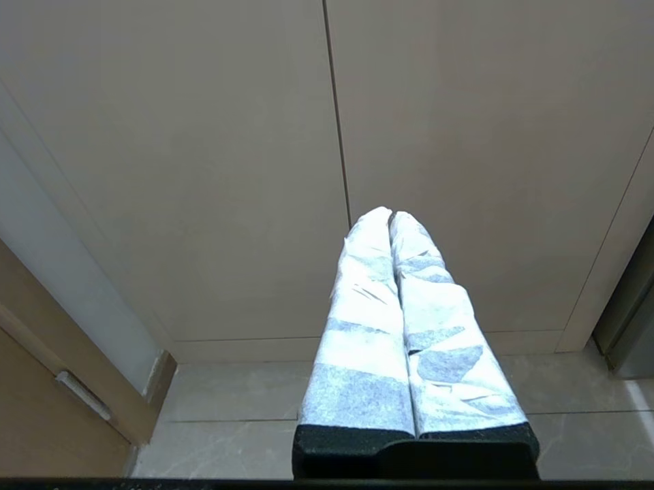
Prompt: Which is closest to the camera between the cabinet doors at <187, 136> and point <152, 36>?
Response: point <152, 36>

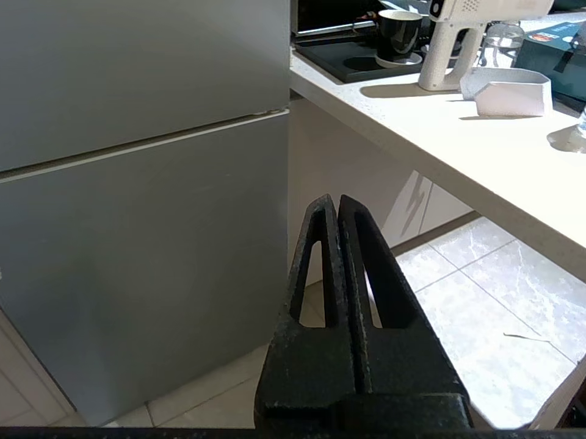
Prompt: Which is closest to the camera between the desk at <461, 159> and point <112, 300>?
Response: the desk at <461, 159>

